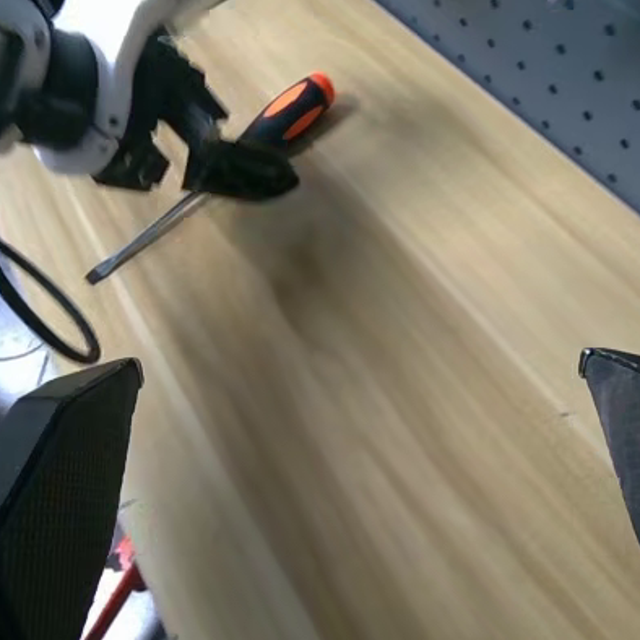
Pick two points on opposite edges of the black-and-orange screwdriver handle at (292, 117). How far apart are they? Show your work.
Physical size ≈ 2.6 cm
Endpoints: (274, 99), (306, 131)
Size in pixels = √((306 − 274)² + (131 − 99)²) = 45 px
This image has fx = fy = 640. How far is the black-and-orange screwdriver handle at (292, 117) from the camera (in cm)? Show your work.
Distance from the camera = focal length × physical size ÷ size in pixels = 640 × 2.6 ÷ 45 = 37.0 cm
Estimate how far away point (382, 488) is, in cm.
27.7
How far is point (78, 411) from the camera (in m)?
0.08
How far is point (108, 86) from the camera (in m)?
0.25
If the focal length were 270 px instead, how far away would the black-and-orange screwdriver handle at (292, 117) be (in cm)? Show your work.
Distance from the camera = focal length × physical size ÷ size in pixels = 270 × 2.6 ÷ 45 = 15.6 cm
